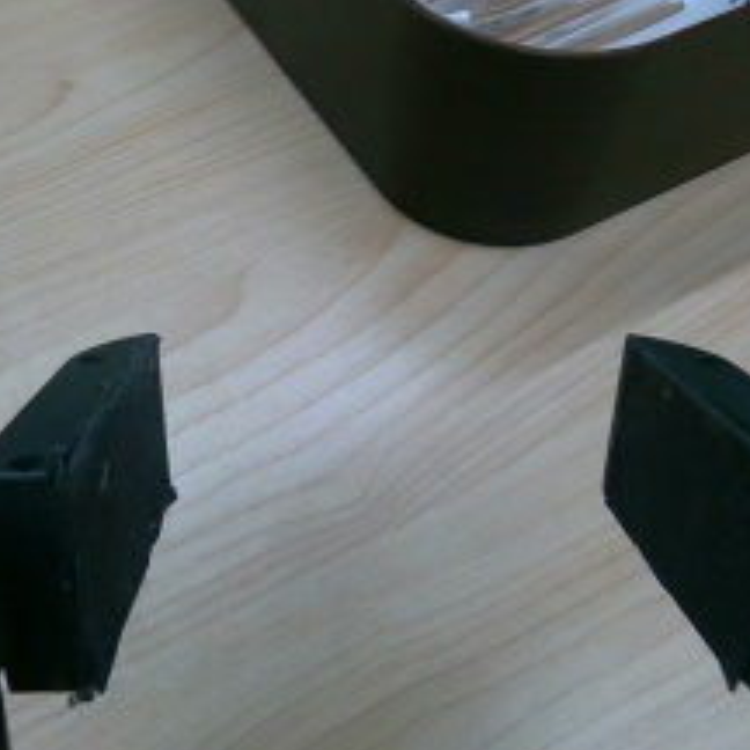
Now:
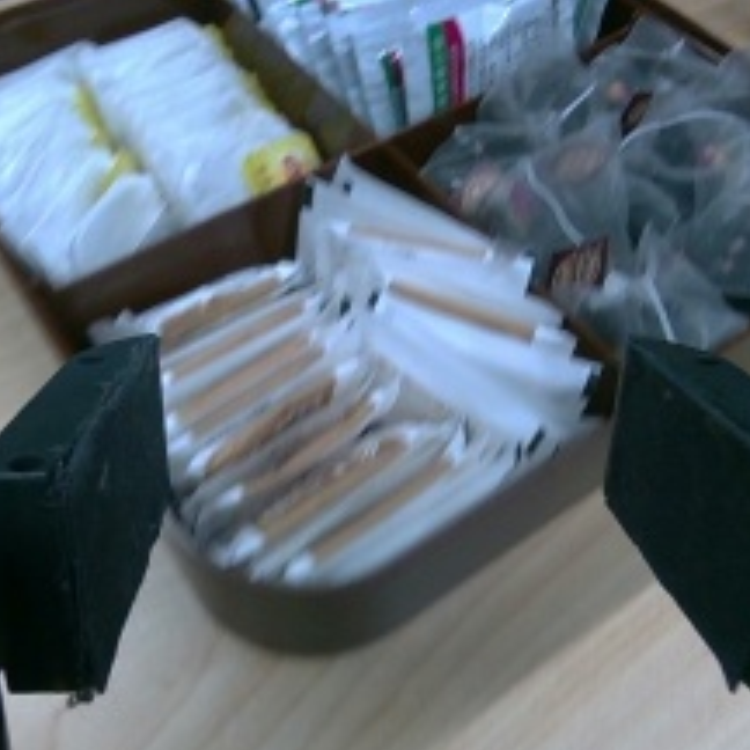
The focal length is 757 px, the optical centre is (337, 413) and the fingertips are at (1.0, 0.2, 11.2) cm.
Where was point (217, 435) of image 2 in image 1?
out of view
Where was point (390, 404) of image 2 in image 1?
out of view
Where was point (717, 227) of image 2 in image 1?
out of view
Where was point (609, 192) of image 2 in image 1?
out of view
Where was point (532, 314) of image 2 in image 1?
out of view
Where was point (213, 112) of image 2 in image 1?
out of view
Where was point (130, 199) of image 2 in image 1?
out of view
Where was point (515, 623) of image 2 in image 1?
[699, 239]
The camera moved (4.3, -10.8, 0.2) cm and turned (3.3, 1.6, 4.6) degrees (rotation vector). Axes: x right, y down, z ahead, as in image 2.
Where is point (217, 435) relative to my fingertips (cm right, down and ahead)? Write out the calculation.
Match in image 1: out of view, so can't triangulate
Depth by eye ≈ 19.4 cm
Right of the camera = (x - centre x) * depth / focal length = (217 - 337) * 19.4 / 757 = -3.1 cm
Down from the camera = (y - centre y) * depth / focal length = (435 - 413) * 19.4 / 757 = 0.6 cm
Offset = (right, down, depth) - fingertips = (-3.1, 0.6, 19.4) - (1.0, 0.2, 11.2) = (-4.1, 0.4, 8.2) cm
If I closed now, would that point be between the fingertips? no
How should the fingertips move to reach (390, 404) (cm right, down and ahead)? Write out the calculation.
Match in image 1: out of view, so can't triangulate
Depth by eye ≈ 20.1 cm
Right of the camera = (x - centre x) * depth / focal length = (390 - 337) * 20.1 / 757 = 1.4 cm
Down from the camera = (y - centre y) * depth / focal length = (404 - 413) * 20.1 / 757 = -0.2 cm
Offset = (right, down, depth) - fingertips = (1.4, -0.2, 20.1) - (1.0, 0.2, 11.2) = (0.4, -0.4, 8.9) cm
If I closed now, would that point be between the fingertips? no
